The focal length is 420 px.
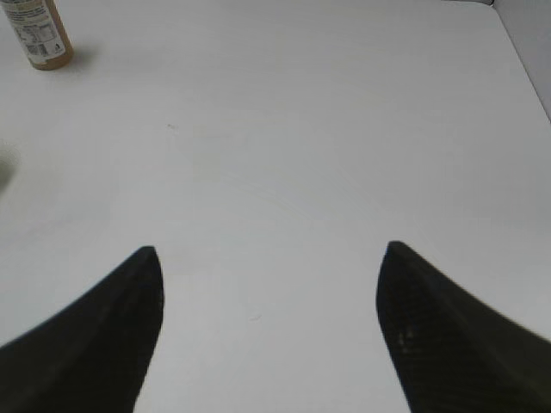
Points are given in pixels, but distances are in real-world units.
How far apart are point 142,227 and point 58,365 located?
314mm

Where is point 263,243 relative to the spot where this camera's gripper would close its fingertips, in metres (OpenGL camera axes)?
(-0.011, -0.020, -0.239)

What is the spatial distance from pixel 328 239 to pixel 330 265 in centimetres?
2.4

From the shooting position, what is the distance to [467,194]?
1.297 feet

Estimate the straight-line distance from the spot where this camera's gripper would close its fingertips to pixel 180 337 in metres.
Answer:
0.219

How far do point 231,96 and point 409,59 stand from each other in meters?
0.226

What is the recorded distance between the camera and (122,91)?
47.7 cm

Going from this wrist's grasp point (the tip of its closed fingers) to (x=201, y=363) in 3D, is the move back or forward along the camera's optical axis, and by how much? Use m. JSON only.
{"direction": "forward", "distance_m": 0.180}

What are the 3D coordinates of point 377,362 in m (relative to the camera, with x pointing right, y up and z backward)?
(0.071, -0.123, -0.303)

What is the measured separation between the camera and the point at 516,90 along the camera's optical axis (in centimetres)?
49.0

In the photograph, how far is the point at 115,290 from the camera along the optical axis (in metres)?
0.091

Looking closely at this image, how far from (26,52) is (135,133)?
0.561 feet

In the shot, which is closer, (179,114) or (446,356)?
(446,356)

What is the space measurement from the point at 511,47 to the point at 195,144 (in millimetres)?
419

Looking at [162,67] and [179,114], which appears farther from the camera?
[162,67]

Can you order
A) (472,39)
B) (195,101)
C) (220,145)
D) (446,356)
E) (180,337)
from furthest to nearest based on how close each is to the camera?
(472,39) → (195,101) → (220,145) → (180,337) → (446,356)

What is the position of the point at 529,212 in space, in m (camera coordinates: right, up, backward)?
(0.228, -0.020, -0.384)

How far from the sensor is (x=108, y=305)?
86 millimetres

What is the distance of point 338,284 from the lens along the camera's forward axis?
0.339 m

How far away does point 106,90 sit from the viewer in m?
0.478

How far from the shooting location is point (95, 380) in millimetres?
75

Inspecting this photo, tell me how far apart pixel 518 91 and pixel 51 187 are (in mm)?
507

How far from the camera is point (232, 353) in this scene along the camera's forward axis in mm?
305

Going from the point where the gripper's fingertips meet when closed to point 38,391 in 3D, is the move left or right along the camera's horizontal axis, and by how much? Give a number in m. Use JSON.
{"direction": "left", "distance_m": 0.032}

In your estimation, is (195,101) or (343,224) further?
(195,101)

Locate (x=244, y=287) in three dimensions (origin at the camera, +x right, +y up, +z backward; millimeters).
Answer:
(-26, -77, -336)

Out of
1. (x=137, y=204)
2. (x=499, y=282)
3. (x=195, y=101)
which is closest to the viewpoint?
(x=499, y=282)
